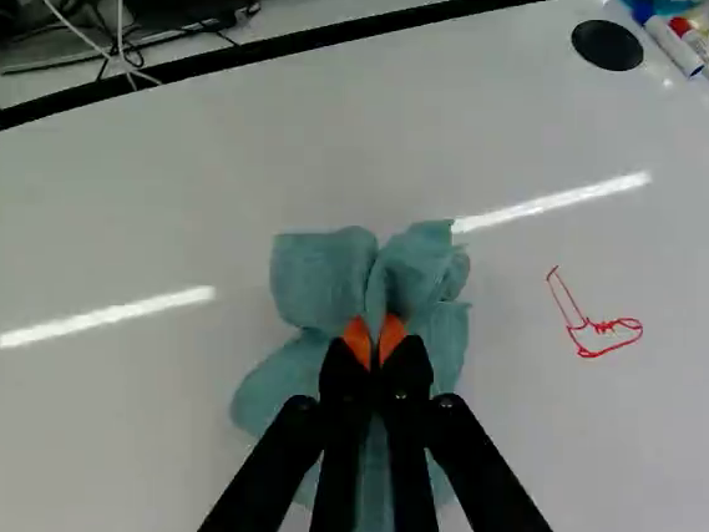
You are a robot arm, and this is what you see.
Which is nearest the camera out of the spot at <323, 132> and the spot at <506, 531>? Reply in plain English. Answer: The spot at <506, 531> is nearer.
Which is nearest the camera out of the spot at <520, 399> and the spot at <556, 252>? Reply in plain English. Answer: The spot at <520, 399> is nearer.
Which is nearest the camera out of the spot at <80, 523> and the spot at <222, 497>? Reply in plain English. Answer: The spot at <222, 497> is nearer.
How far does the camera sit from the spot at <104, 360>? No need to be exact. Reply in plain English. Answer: Its depth is about 26 cm.
